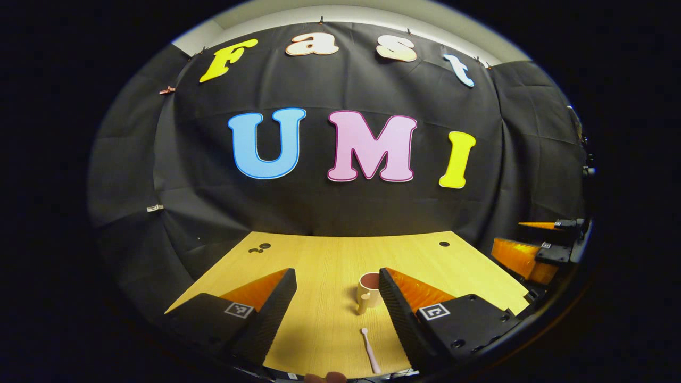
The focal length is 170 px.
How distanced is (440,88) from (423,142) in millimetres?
351

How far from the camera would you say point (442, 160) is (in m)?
0.651

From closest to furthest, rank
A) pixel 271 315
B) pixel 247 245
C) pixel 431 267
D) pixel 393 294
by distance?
1. pixel 271 315
2. pixel 393 294
3. pixel 431 267
4. pixel 247 245

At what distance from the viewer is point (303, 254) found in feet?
2.066

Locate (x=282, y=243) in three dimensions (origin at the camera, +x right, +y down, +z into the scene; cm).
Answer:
(-25.4, 23.7, 70.2)

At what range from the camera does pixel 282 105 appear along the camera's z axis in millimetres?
558

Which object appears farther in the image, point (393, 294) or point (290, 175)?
point (290, 175)

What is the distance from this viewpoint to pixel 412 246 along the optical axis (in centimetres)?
68.9

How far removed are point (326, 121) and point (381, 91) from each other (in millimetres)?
274

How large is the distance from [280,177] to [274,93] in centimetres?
40.5

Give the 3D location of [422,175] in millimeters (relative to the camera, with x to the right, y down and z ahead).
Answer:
(356, -104, 674)

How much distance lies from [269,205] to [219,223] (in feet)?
0.995

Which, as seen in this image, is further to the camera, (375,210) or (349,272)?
(375,210)

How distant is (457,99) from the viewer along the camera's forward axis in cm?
54.1

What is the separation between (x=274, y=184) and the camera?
668 mm

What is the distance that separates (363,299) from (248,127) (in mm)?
759

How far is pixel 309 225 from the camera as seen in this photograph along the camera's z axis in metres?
0.747

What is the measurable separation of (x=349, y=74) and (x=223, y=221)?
3.108 ft

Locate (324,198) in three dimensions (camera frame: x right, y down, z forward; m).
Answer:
(-0.065, 0.008, 0.702)

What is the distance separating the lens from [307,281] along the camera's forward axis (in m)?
0.477

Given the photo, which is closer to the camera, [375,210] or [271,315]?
[271,315]

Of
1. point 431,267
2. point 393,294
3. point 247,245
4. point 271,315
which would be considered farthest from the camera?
point 247,245

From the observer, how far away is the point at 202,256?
587mm
